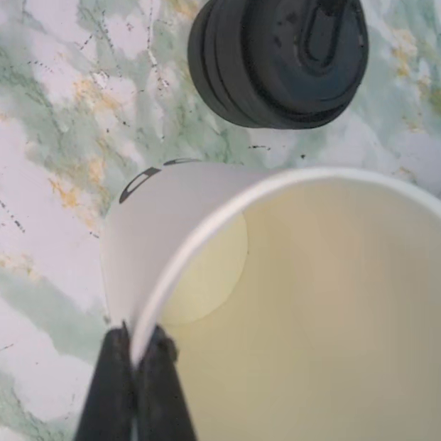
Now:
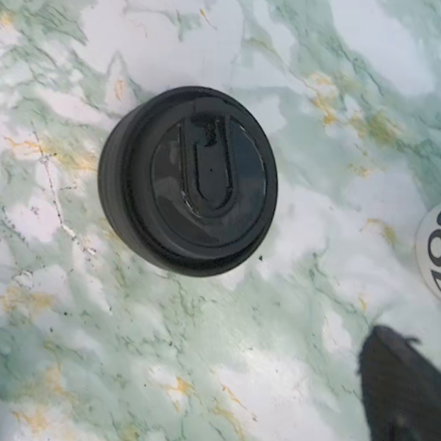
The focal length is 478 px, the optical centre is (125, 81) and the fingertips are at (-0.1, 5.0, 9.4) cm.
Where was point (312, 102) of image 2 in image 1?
[392, 51]
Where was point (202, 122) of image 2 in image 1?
out of view
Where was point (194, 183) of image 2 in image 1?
[304, 40]
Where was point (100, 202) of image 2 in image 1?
[187, 45]
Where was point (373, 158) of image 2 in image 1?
[425, 121]
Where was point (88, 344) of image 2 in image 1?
[134, 157]
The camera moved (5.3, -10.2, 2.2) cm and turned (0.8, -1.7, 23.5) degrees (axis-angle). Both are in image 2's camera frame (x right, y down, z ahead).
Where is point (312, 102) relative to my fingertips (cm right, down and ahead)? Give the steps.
Same point in image 1: (392, 51)
Lens distortion: small
Corrected for the turn = (392, 51) rotated by (-0.8, 1.7, -23.5) degrees = (376, -51)
Disparity in y = -51 − 102 = -153 px
Pixels from centre = -51 − 81 = -132 px
Depth = (focal length × move down − pixels from centre × move ahead) / disparity = (478 × (-10.2) − (-132) × 2.2) / (-153) = (-4875.6 − (-290.4)) / (-153) = -4585.2 / (-153) = 30.0 cm
Right of the camera = (x − centre x) × depth / focal length = (312 − 125) × 30.0 / 478 = 11.7 cm
Down from the camera = (y − centre y) × depth / focal length = (102 − 81) × 30.0 / 478 = 1.3 cm
From the fingertips = (right, down, depth) − fingertips = (11.7, 1.3, 30.0) − (-0.1, 5.0, 9.4) = (11.8, -3.7, 20.6) cm
Between the fingers? no
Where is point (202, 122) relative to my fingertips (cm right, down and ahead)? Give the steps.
Same point in image 1: out of view, so can't triangulate
Depth ≈ 23.6 cm
Right of the camera = (x − centre x) × depth / focal length = (202 − 125) × 23.6 / 478 = 3.8 cm
Down from the camera = (y − centre y) × depth / focal length = (122 − 81) × 23.6 / 478 = 2.0 cm
From the fingertips = (right, down, depth) − fingertips = (3.8, 2.0, 23.6) − (-0.1, 5.0, 9.4) = (3.9, -3.0, 14.2) cm
Between the fingers? no
